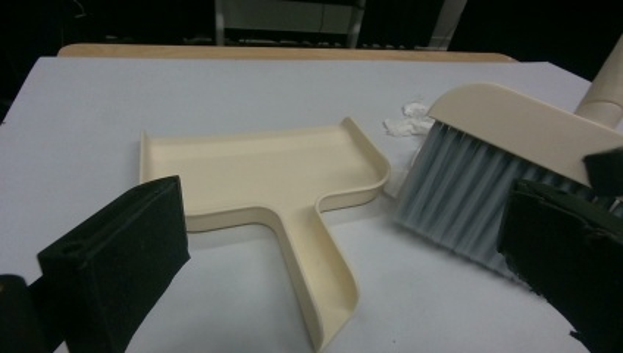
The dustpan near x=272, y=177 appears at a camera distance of 9.4 in.
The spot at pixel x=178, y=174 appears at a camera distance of 8.9 in.
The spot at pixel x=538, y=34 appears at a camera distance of 42.8 in.
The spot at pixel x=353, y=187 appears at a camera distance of 9.6 in.
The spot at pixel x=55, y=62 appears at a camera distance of 12.8 in.
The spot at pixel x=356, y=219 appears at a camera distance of 8.7 in.
